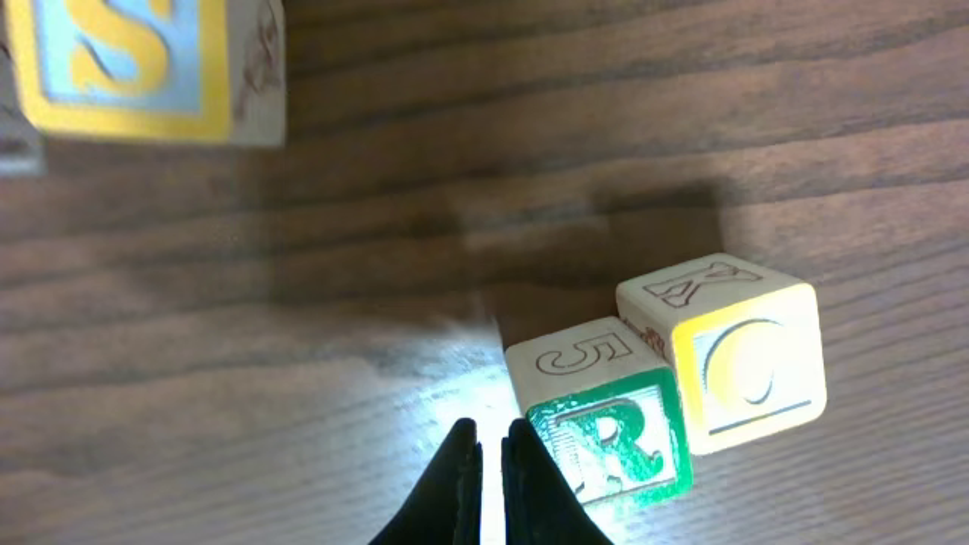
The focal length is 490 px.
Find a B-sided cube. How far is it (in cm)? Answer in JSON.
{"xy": [721, 312], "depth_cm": 8.9}
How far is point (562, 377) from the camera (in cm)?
9.6
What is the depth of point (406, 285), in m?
0.12
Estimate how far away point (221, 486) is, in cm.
12.2
